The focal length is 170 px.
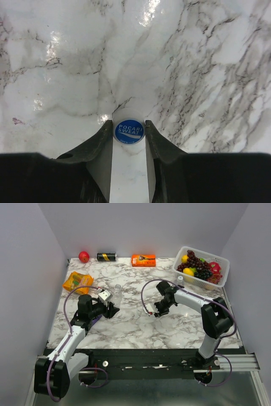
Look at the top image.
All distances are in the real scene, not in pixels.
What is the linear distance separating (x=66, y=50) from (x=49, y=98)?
0.05 m

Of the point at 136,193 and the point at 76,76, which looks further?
the point at 136,193

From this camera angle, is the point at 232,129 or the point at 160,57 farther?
the point at 232,129

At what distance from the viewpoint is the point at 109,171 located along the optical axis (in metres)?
0.10

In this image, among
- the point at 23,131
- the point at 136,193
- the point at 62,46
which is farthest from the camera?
the point at 136,193

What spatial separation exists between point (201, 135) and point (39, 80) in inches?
6.78

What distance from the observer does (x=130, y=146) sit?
0.18 m

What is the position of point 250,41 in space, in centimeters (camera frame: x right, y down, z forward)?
(10.5, -5.5, 15.1)

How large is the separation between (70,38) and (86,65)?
2.4 centimetres

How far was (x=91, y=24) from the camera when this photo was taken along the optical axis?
13.0 centimetres

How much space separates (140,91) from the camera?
0.16 m

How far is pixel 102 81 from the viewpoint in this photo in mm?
150

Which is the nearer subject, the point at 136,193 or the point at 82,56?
the point at 82,56

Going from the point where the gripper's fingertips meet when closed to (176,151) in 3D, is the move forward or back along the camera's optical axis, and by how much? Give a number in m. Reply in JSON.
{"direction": "back", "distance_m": 0.070}

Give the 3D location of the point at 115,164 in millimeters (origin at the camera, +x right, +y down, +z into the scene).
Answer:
(-24, 70, 188)

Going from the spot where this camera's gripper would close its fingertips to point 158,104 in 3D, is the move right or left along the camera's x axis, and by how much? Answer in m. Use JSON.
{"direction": "right", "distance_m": 0.028}

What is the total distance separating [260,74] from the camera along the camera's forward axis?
0.16 metres

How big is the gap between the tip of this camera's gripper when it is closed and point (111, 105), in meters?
0.03

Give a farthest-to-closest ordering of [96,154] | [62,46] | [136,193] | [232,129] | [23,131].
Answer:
[136,193], [232,129], [23,131], [62,46], [96,154]

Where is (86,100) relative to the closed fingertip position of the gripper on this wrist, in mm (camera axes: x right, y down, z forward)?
(-41, -21, 6)

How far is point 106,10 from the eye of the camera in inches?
5.03

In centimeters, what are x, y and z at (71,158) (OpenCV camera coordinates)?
(-2.8, 2.3, 7.0)

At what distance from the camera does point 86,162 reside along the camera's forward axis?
61 mm

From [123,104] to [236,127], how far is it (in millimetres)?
131

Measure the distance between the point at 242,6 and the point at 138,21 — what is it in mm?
88

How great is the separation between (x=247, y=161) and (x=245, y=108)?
0.572ft

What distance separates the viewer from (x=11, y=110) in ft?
0.49
